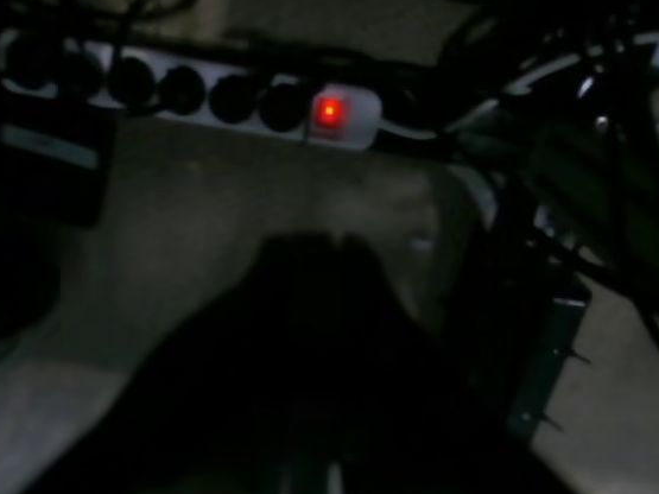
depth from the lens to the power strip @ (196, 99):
529 mm.
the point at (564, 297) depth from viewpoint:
626 mm.
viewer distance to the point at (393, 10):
607 mm.
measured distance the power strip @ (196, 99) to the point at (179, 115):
20 mm.
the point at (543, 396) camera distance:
653 mm.
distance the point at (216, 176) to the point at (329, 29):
178 mm.
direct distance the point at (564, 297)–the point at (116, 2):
498 mm.
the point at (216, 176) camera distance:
666 mm.
